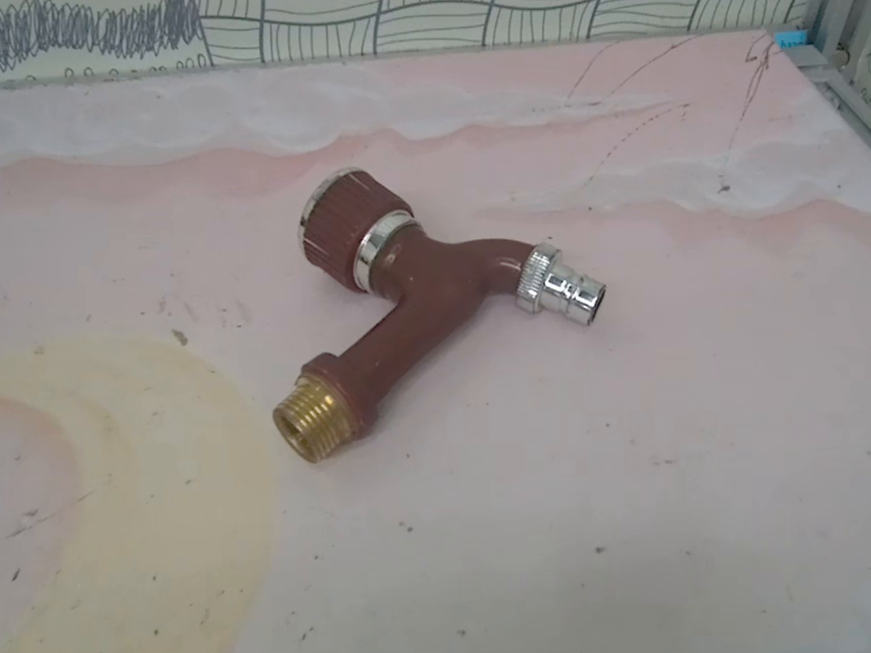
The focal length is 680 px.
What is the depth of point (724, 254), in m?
0.276
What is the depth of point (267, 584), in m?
0.187
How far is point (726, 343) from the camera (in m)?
0.244
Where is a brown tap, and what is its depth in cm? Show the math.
Position in the image: (417, 300)
Edges: (346, 171), (437, 349)
Span in pixels = sqrt((437 - 346)**2 + (349 - 171)**2) = 200 px
True span ~ 7.1 cm
Depth = focal length * true span / span in pixels = 680 * 7.1 / 200 = 24.1 cm
